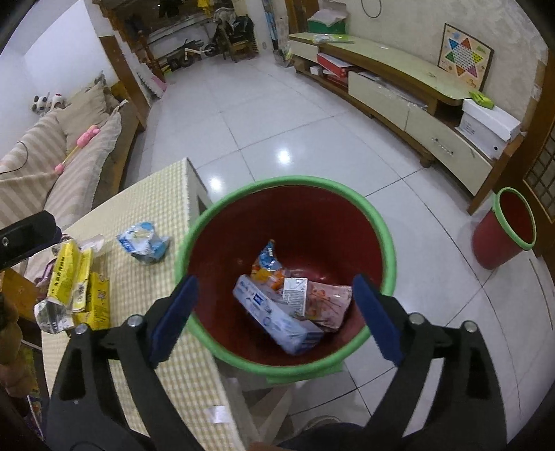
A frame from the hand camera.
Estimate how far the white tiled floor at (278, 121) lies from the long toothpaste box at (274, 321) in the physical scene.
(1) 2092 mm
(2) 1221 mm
(2) 1221 mm
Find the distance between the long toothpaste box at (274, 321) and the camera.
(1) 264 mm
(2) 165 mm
(1) 264 mm
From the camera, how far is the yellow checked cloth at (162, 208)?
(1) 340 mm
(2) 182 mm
(1) 340 mm
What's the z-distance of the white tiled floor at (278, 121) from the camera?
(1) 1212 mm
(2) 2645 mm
(1) 1212 mm
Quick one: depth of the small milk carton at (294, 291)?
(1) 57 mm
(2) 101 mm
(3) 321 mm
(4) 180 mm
(3) 321 mm
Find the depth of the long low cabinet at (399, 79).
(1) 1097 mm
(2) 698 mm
(2) 698 mm
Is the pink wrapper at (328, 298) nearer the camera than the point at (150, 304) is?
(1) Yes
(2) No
(2) No
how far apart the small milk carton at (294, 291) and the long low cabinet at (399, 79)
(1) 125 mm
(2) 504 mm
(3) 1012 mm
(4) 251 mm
(3) 1012 mm
